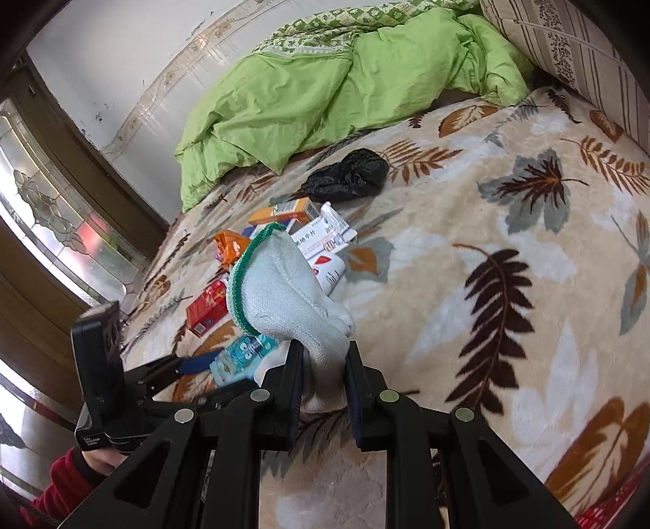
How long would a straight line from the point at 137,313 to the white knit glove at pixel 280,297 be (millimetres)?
623

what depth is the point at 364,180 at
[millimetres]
293

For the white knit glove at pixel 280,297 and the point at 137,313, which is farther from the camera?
point at 137,313

